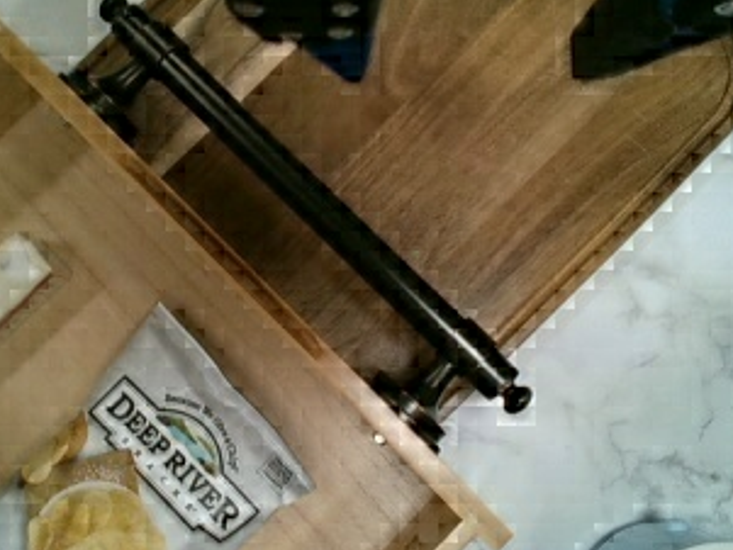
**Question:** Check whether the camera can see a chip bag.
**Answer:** Yes.

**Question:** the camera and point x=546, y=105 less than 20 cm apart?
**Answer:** No.

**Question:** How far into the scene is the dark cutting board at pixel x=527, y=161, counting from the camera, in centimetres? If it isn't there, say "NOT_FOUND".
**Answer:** The dark cutting board at pixel x=527, y=161 sits about 45.2 cm away.

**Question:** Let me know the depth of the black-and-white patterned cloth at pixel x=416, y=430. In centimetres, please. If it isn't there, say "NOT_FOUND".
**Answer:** NOT_FOUND

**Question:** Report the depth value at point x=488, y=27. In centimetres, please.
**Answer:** Point x=488, y=27 sits about 46.2 cm away.

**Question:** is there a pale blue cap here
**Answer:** No.

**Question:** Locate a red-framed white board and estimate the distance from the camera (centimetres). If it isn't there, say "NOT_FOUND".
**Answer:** NOT_FOUND

